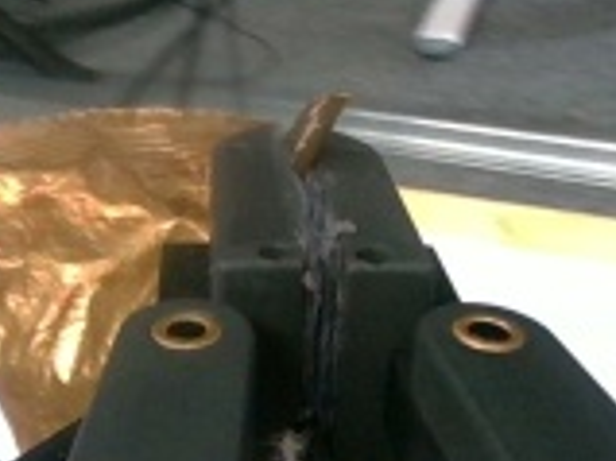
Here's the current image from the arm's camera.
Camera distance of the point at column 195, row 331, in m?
0.074 m.
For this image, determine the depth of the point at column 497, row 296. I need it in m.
0.309 m.
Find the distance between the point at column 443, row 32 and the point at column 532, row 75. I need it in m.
0.159 m.
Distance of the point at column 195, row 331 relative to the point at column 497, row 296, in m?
0.247 m.
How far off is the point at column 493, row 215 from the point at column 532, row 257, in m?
0.032 m.
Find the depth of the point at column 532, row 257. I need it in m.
0.318 m.
